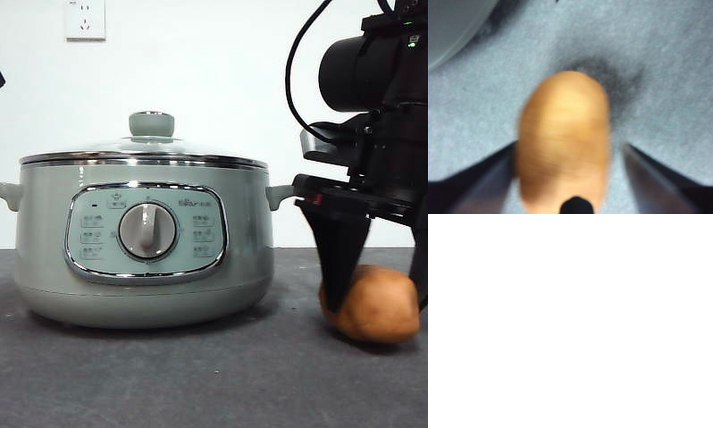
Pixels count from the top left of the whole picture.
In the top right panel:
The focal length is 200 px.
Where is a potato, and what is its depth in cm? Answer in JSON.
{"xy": [564, 138], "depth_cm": 9.5}
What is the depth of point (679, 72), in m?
0.138
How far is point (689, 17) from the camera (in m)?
0.131
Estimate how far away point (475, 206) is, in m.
0.078
